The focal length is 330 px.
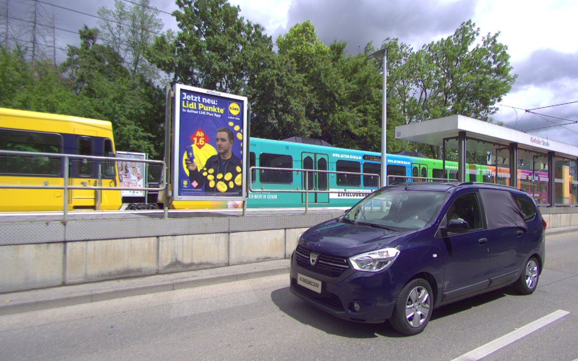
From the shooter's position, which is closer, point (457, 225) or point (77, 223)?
point (457, 225)

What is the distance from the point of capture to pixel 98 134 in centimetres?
961

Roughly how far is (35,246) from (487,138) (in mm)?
13152

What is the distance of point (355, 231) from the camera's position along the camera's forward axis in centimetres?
442

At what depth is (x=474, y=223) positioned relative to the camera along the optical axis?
409 centimetres

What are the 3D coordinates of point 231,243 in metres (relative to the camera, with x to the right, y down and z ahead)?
(-1.02, 1.09, 5.85)

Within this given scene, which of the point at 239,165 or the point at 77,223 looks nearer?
the point at 77,223

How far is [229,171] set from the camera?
19.6ft

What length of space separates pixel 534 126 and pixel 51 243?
1042 inches

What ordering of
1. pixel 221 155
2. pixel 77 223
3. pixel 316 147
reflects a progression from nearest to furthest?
pixel 77 223, pixel 221 155, pixel 316 147

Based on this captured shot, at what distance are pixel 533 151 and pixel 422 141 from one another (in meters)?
5.17

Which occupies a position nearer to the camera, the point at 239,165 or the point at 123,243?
the point at 123,243

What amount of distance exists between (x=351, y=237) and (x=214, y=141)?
9.81ft

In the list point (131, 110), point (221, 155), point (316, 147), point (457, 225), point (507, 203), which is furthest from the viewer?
point (131, 110)

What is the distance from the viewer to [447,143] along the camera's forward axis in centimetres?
1311

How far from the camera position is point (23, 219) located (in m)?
4.43

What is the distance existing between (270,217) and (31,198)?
685cm

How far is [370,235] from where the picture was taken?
4110mm

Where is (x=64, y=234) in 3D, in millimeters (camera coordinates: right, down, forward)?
(-3077, 708, 4511)

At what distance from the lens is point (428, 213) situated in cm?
527

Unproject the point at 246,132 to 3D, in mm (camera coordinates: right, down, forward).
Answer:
(-804, -874, 6263)

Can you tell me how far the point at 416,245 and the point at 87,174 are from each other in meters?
9.19

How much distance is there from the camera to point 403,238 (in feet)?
12.3
